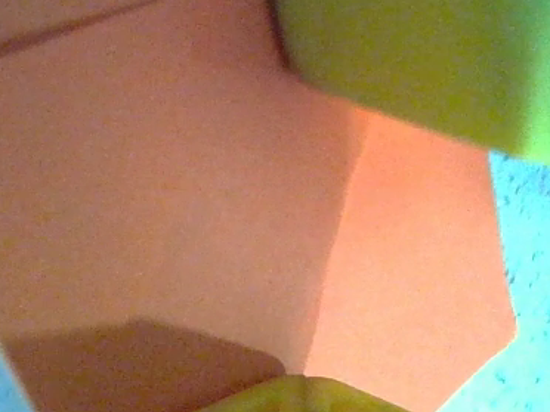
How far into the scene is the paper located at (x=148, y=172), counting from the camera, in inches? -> around 2.9in
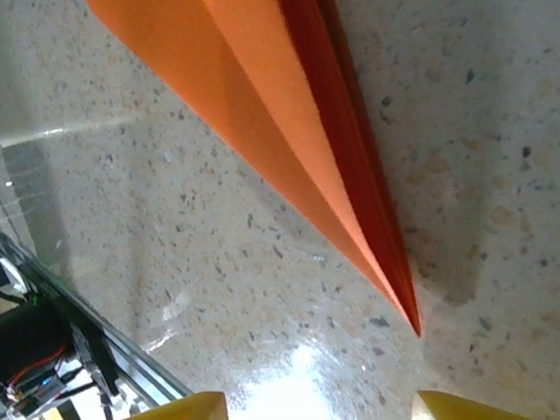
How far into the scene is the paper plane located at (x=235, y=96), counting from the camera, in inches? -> around 4.3in
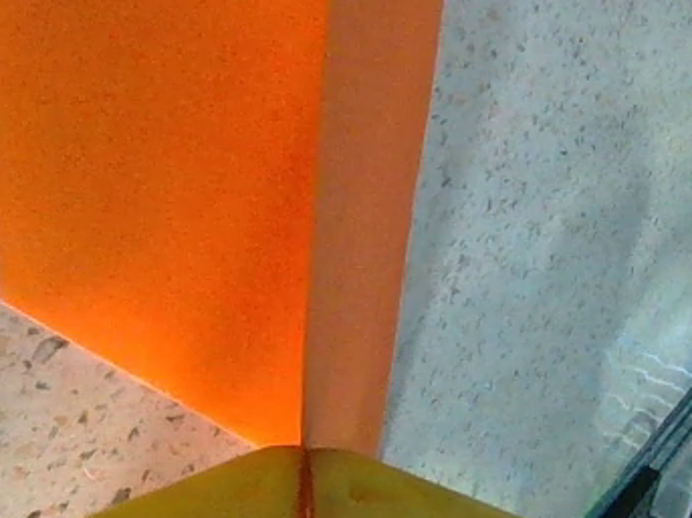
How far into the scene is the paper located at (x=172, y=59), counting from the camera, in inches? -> around 3.1in
